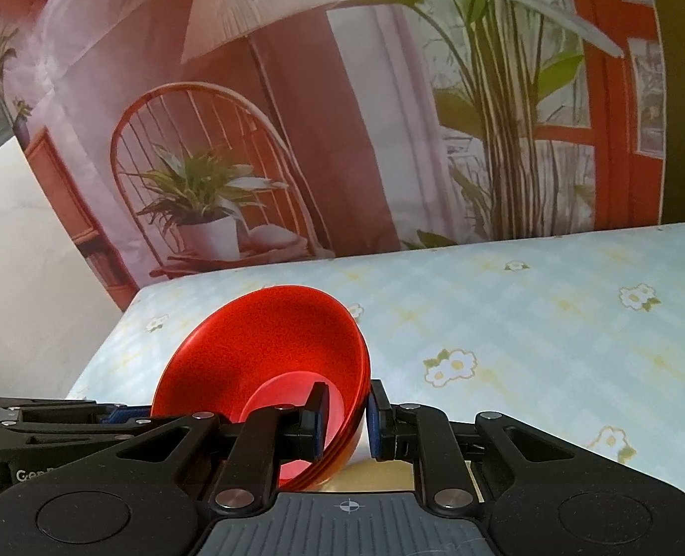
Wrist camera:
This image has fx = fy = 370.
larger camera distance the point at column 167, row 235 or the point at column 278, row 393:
the point at column 167, row 235
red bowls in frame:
yes
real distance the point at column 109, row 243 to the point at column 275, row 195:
0.505 m
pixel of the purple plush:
purple plush not visible
